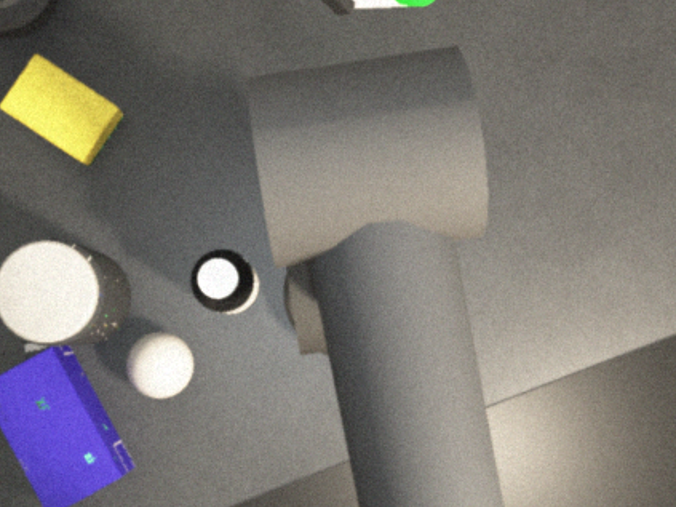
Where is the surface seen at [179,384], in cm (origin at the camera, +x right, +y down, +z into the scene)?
(-13.5, 11.2, 94.5)

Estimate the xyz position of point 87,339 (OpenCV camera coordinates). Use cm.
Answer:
(-20.4, 7.0, 90.1)

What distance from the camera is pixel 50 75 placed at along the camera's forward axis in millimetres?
967

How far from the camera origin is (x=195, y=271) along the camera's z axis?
896 mm

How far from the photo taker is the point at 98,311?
33.73 inches

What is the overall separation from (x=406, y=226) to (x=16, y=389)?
0.540 metres

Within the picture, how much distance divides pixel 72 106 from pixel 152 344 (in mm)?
219

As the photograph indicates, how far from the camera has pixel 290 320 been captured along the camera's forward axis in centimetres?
96.1

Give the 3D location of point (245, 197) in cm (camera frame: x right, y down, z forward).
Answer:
(-8.3, -5.0, 100.0)

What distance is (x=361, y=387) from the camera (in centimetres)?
49.3

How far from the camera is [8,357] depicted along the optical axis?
982mm

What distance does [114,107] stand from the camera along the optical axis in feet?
3.170

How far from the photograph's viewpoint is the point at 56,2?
100.0 centimetres

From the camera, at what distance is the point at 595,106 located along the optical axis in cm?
101.2
